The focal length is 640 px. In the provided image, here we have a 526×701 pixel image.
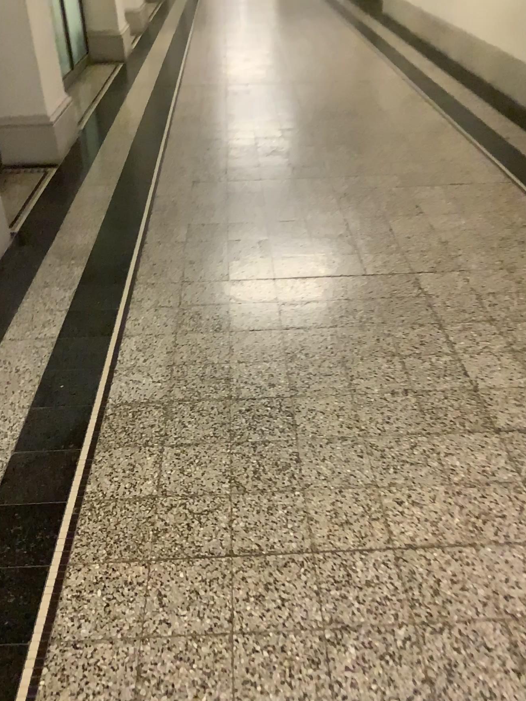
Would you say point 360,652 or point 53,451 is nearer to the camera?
point 360,652

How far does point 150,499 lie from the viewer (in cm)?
171

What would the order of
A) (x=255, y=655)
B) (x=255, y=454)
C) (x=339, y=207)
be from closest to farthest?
(x=255, y=655) < (x=255, y=454) < (x=339, y=207)

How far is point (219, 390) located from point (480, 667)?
109cm

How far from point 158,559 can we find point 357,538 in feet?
1.62

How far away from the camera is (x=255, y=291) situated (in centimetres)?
260

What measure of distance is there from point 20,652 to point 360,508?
87 cm

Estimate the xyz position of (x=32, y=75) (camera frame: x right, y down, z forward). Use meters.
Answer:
(-1.37, -1.63, 3.73)

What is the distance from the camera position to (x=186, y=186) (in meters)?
3.54

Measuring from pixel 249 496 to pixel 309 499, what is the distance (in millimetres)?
161

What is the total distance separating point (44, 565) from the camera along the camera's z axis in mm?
1534

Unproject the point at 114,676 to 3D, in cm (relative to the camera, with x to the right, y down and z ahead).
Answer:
(-31, 67, 132)

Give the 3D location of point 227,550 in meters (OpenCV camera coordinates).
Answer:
(-0.09, 0.49, 1.58)

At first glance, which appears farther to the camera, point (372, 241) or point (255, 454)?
point (372, 241)

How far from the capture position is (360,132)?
4.34 meters

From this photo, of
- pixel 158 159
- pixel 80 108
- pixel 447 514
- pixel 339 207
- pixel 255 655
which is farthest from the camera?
pixel 80 108

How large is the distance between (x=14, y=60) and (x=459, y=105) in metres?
3.17

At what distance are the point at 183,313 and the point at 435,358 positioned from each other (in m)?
0.96

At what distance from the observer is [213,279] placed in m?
2.68

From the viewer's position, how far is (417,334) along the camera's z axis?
2.35 meters

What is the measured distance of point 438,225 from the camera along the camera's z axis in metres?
3.11

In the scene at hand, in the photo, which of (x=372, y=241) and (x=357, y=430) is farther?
(x=372, y=241)

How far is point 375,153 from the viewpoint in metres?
3.98
